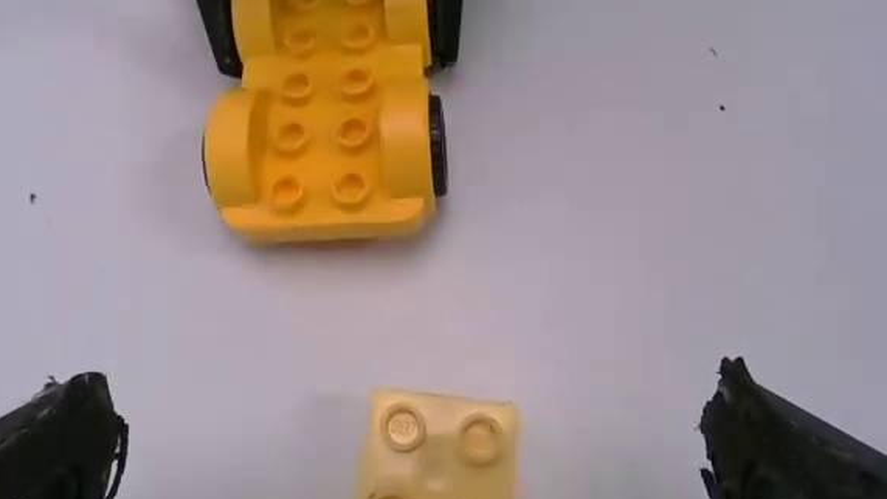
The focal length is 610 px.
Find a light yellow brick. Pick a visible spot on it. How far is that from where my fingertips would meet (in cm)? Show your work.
Where the fingertips would meet: pixel (407, 411), depth ≈ 9.5 cm
Light yellow brick: pixel (438, 473), depth ≈ 12.5 cm
Forward = object depth - fingertip depth = 12.5 - 9.5 = 3.0 cm
Right of the fingertips ≈ 0.7 cm
Down from the fingertips ≈ 2.4 cm
Straight-line distance = √(forward² + right² + down²) = √(3.0² + 0.7² + 2.4²) = 3.9 cm
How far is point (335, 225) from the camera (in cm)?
15.0
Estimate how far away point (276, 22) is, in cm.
17.2
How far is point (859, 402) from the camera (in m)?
0.143
